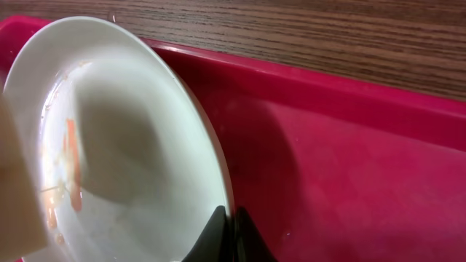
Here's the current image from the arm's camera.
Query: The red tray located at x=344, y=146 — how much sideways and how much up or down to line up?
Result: Move 2 inches right and 1 inch up.
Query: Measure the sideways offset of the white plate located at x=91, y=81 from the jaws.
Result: 3 inches left, roughly.
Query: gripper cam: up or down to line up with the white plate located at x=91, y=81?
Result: Go up to aim at the white plate located at x=91, y=81.
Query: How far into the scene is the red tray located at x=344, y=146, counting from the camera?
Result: That's 4 inches.
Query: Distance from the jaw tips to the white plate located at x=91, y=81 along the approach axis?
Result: 2 inches from the fingertips.
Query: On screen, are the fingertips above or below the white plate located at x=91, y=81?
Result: In the photo, the fingertips are below the white plate located at x=91, y=81.
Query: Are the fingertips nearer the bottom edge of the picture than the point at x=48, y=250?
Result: No.
